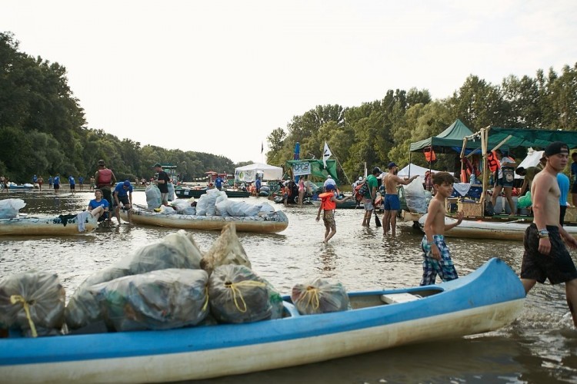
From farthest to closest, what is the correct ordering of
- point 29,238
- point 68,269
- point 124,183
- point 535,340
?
point 124,183 → point 29,238 → point 68,269 → point 535,340

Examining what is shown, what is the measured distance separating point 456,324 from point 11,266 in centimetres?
741

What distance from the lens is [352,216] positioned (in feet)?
68.0

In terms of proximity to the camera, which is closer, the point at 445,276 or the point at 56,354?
the point at 56,354

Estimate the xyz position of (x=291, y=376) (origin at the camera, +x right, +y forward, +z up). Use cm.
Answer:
(2, 404, -155)

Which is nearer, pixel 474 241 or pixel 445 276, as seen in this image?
pixel 445 276

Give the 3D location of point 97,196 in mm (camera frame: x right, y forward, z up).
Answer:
(-5404, 13609, -141)

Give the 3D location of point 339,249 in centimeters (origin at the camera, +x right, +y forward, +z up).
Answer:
(115, 1087, -129)

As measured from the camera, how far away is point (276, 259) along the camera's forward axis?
9.29 metres

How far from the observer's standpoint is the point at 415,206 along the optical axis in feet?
46.3

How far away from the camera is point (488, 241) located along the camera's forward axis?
12008 mm

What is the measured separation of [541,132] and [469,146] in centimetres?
503

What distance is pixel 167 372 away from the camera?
3.67 m

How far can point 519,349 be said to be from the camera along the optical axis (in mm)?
4668

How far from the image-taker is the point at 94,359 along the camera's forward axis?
349 cm

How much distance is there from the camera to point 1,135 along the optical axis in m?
53.9

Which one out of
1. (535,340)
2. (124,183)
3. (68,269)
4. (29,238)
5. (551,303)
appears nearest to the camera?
(535,340)

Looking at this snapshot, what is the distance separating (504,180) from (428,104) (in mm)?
46896

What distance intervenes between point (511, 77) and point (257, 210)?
49.3 metres

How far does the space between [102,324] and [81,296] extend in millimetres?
275

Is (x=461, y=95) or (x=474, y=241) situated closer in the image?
(x=474, y=241)

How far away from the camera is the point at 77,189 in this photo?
5497cm

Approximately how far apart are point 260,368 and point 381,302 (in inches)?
66.8
